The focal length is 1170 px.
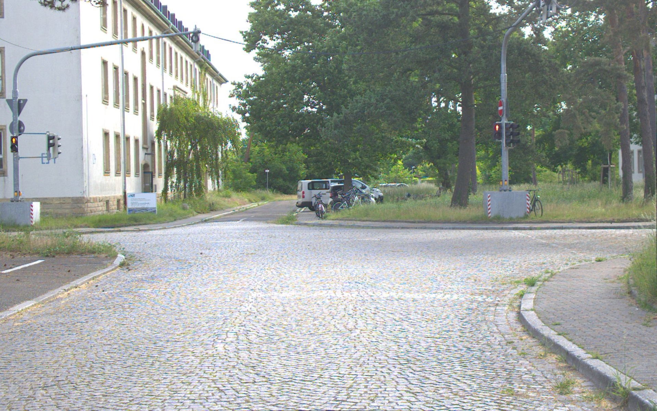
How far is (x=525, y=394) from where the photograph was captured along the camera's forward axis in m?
8.73

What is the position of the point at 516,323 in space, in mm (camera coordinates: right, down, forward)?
(2139, 1360, 13175)

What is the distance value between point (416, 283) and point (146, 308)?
4565mm

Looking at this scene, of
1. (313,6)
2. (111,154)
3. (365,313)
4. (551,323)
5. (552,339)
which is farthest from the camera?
(313,6)

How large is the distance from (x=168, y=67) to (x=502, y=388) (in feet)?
223

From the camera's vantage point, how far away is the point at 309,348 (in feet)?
35.9

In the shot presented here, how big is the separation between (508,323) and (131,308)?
15.8 ft

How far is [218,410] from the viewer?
7979 millimetres

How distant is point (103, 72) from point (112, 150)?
386 centimetres

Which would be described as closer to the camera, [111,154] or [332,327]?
[332,327]

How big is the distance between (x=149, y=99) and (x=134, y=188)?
7356 mm

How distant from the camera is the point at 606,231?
32902 mm

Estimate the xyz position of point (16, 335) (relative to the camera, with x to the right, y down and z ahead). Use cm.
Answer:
(-336, 145, 1275)

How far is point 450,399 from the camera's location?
27.3 ft

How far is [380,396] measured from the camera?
27.9 ft

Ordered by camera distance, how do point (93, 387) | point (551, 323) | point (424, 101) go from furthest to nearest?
point (424, 101) > point (551, 323) > point (93, 387)

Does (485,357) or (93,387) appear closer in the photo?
(93,387)

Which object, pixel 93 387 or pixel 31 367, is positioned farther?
pixel 31 367

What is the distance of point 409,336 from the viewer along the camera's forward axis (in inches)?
468

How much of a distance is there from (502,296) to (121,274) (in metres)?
7.69

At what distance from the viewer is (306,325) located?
12.5m

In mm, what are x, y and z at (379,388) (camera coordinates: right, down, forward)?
(400, 1402, 8844)

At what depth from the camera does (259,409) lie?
807cm
